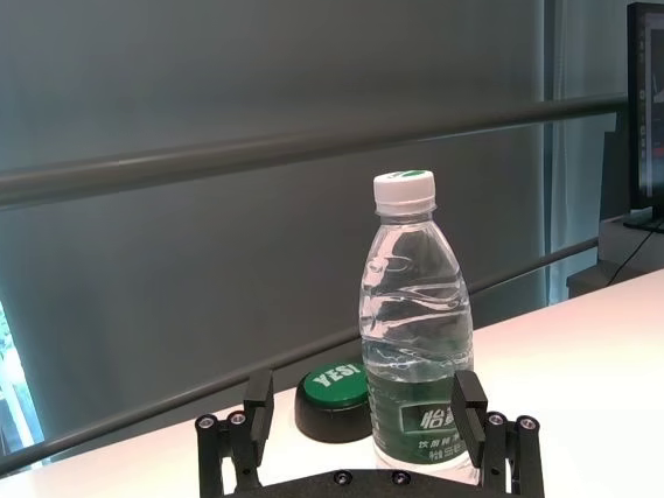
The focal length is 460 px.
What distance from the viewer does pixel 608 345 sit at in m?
0.465

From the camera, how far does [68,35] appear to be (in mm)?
711

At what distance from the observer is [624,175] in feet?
3.574

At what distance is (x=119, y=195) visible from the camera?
2.553ft

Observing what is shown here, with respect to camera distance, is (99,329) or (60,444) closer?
(60,444)

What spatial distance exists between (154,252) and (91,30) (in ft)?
1.205

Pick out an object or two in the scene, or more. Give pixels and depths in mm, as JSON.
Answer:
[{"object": "bottle", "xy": [419, 331], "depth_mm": 232}]

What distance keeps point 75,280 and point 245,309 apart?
311 mm

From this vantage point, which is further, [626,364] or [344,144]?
[344,144]

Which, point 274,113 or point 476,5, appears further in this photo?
point 476,5

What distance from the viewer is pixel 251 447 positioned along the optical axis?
13.6cm

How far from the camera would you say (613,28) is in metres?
1.305

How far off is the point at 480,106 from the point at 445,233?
0.325 m

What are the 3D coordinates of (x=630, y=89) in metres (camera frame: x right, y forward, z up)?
(0.507, 0.768, 0.271)

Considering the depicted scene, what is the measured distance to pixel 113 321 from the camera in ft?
2.673

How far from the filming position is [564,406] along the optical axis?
382 mm

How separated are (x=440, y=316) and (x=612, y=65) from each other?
146.1 centimetres

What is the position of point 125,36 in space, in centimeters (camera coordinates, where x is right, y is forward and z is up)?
(-33.4, 74.7, 34.4)
